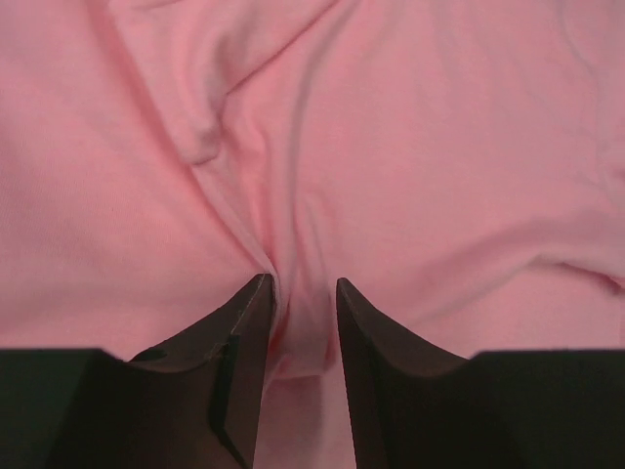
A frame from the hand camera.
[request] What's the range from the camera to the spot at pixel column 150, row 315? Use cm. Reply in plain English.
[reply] Looking through the camera, the spot at pixel column 150, row 315 is about 14.6 cm away.
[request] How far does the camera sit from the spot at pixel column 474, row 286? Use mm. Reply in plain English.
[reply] Seen from the camera, the spot at pixel column 474, row 286 lies at a depth of 174 mm.
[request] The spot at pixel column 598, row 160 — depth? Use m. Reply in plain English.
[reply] The z-distance from the camera to the spot at pixel column 598, row 160 is 0.200 m.
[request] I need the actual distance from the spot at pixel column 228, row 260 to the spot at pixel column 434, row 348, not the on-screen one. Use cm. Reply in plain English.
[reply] Between the spot at pixel column 228, row 260 and the spot at pixel column 434, row 348, the distance is 9.1 cm.
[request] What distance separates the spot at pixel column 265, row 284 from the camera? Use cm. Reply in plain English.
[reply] The spot at pixel column 265, row 284 is at a depth of 13.1 cm.
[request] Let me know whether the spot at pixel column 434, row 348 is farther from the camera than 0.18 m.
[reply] no
